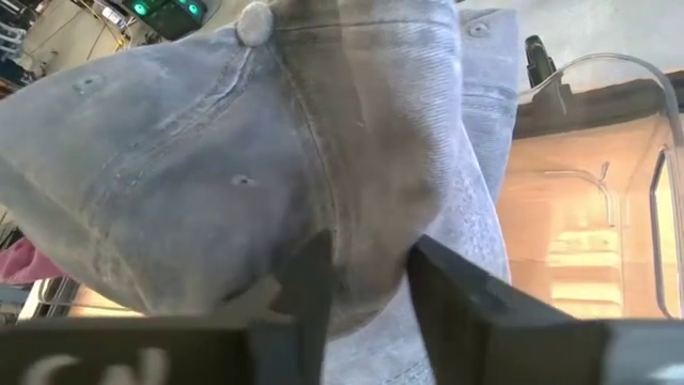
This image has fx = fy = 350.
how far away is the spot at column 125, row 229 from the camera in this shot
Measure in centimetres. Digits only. 9.0
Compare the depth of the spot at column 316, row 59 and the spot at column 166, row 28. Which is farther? spot at column 166, row 28
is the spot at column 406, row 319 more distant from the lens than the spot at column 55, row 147 yep
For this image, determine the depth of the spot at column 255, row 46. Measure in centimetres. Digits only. 9.8
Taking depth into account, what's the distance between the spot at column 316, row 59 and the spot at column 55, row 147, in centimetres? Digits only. 7.0
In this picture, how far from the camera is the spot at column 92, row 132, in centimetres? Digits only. 8.9
